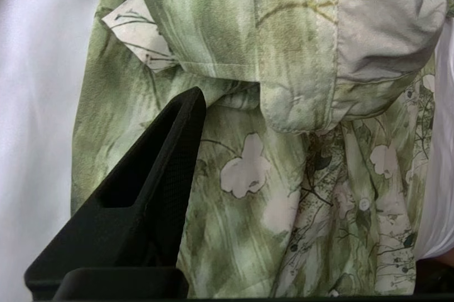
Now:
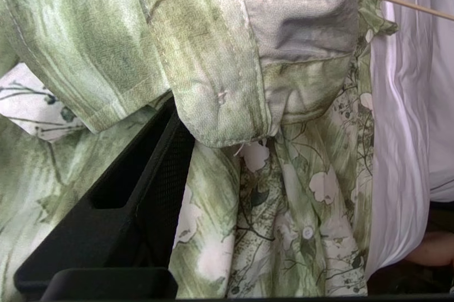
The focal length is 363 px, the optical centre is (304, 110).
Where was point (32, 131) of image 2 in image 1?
[143, 58]
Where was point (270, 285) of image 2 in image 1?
[325, 249]
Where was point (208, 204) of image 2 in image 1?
[277, 159]
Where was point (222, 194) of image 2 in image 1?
[292, 150]
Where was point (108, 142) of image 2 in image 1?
[202, 80]
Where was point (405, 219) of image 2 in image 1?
[453, 211]
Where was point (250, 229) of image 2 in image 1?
[312, 191]
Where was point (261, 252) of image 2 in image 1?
[321, 214]
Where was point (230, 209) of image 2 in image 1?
[299, 165]
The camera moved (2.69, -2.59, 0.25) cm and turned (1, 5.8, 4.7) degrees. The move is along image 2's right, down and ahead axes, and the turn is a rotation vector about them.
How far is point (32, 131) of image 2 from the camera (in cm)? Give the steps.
In image 1: (143, 58)
Lens distortion: small
Without the rotation = (143, 58) rotated by (-1, -5.8, -4.7) degrees = (93, 77)
Parallax in x = 93 - 32 = 61 px
Pixels from centre = 93 - 304 = -211 px
Depth = (focal length * move right - pixels from centre * move ahead) / parallax = (363 * 2.69 - (-211) * 0.25) / 61 = (976.47 - (-52.75)) / 61 = 1029.22 / 61 = 16.9 cm
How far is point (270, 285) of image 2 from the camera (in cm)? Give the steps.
In image 1: (325, 249)
Lens distortion: small
Without the rotation = (325, 249) rotated by (-1, -5.8, -4.7) degrees = (300, 255)
Parallax in x = 300 - 270 = 30 px
Pixels from centre = 300 - 304 = -4 px
Depth = (focal length * move right - pixels from centre * move ahead) / parallax = (363 * 2.69 - (-4) * 0.25) / 30 = (976.47 - (-1)) / 30 = 977.47 / 30 = 32.6 cm
